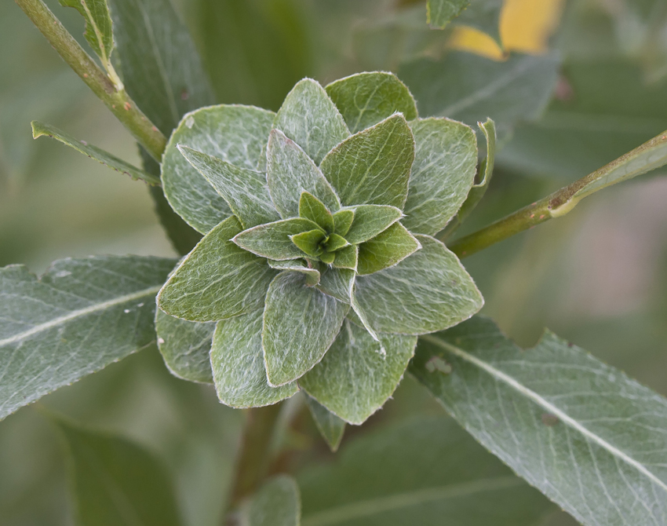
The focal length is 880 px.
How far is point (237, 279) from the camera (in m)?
0.108
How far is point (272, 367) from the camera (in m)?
0.105
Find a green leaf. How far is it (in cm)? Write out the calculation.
Position in the image: (221, 144)
Edges: (177, 211), (248, 106)
Apparent size = sqrt((248 - 177)^2 + (211 - 106)^2) = 127 px
Real size ≈ 1.6 cm
Depth = focal length * real size / apparent size = 880 * 1.6 / 127 = 11.1 cm
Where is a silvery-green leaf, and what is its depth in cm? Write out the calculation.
Position in the image: (93, 152)
Edges: (30, 122), (159, 184)
Apparent size = sqrt((159 - 30)^2 + (184 - 122)^2) = 143 px
Real size ≈ 1.8 cm
Depth = focal length * real size / apparent size = 880 * 1.8 / 143 = 11.1 cm
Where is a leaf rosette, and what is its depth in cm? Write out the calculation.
Position in the image: (315, 242)
Edges: (238, 407), (393, 77)
Apparent size = sqrt((393 - 238)^2 + (407 - 77)^2) = 365 px
Real size ≈ 4.6 cm
Depth = focal length * real size / apparent size = 880 * 4.6 / 365 = 11.1 cm
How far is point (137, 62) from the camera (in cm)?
12.8
